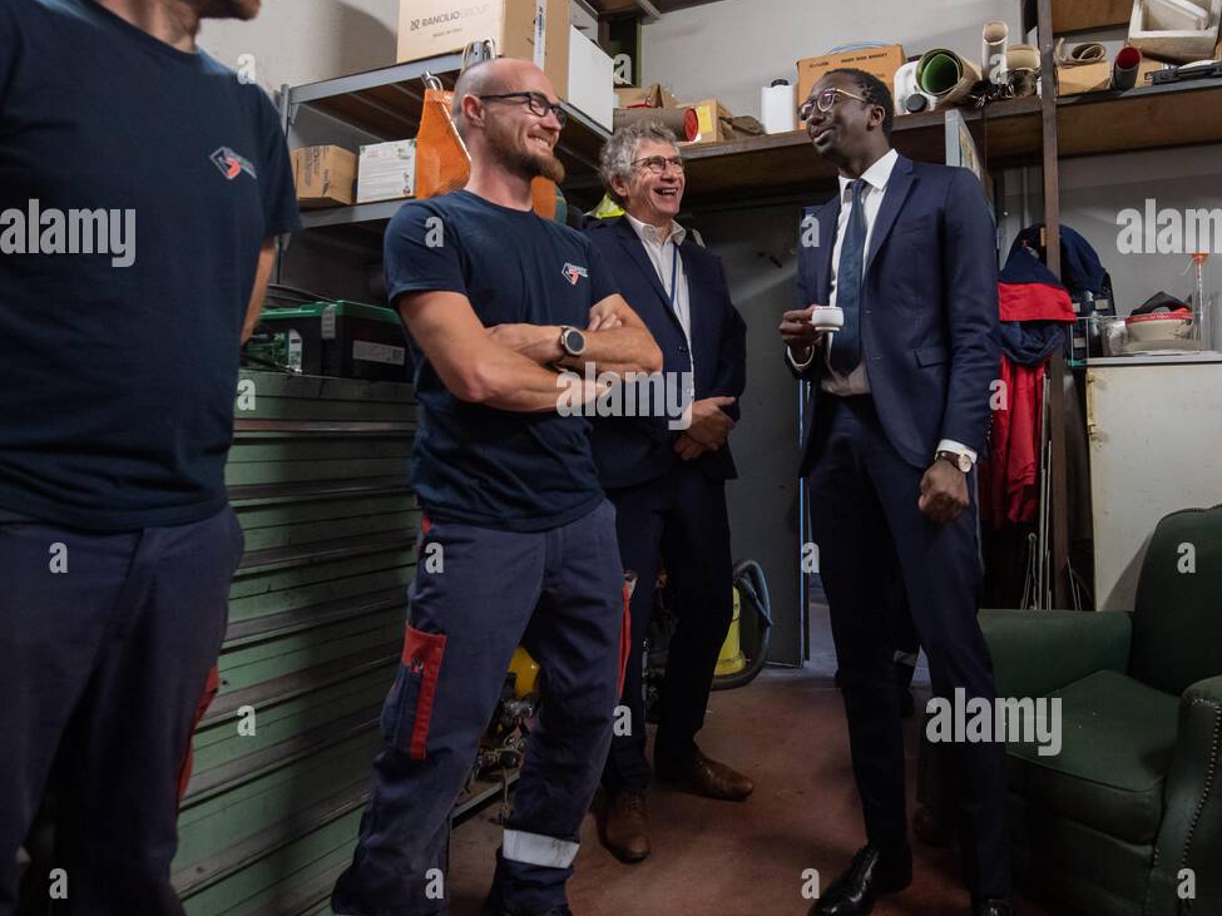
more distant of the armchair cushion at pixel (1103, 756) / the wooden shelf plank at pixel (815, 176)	The wooden shelf plank.
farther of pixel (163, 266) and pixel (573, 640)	Pixel (573, 640).
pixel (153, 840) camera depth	3.9 ft.
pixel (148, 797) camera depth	3.9 ft.
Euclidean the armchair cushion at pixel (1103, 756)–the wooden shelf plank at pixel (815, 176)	7.8 ft.
